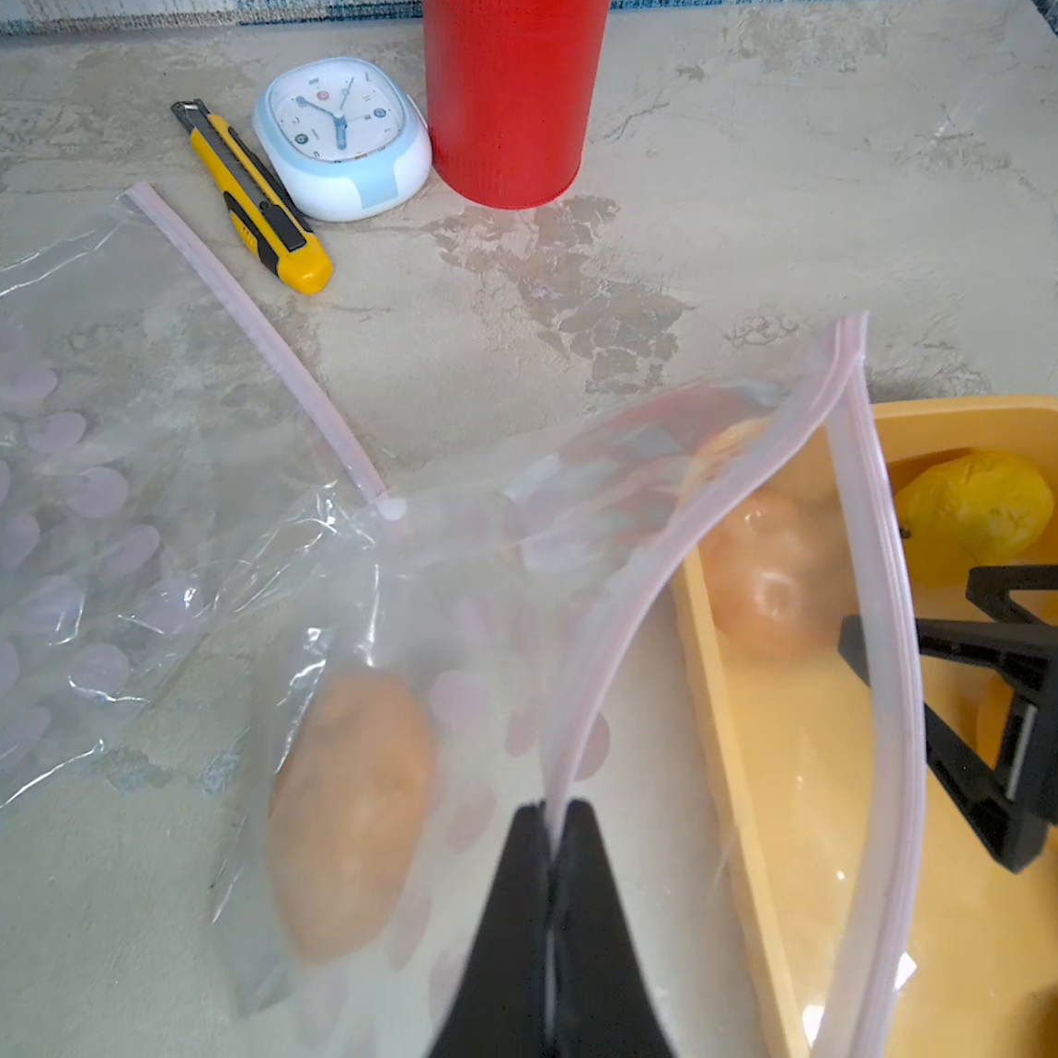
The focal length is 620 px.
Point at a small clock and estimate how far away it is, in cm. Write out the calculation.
Pixel: (339, 124)
Edge pixels: (304, 65), (386, 209)
Span in pixels = √((386 - 304)² + (209 - 65)²) = 166 px
Real span ≈ 10.6 cm
Distance from the camera = focal length · real span / span in pixels = 620 · 10.6 / 166 = 39.6 cm
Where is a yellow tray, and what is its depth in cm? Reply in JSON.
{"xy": [1002, 991], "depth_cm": 27.7}
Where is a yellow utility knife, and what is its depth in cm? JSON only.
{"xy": [266, 216], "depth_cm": 36.8}
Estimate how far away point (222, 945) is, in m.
0.253
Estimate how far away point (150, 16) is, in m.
0.442
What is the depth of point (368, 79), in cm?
39.8
